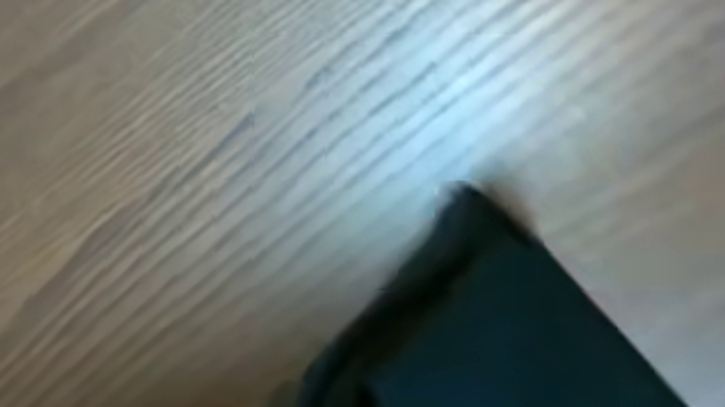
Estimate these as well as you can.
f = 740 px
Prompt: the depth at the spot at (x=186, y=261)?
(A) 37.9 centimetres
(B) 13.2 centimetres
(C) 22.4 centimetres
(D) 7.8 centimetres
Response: A

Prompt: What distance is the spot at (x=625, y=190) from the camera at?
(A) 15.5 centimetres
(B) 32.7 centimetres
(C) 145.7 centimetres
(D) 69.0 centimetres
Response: B

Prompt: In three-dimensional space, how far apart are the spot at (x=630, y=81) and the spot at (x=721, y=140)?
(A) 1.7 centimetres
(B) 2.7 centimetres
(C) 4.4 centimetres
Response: C

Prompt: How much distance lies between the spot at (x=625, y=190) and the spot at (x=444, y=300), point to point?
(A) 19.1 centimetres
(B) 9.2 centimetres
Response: B

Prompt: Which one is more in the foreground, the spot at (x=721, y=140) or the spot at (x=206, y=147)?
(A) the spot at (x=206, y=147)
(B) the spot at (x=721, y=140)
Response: B

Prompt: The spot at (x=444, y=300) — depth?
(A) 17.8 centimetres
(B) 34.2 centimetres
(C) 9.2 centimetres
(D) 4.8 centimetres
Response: B

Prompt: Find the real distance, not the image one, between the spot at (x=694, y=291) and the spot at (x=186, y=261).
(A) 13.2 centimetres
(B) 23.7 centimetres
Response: B

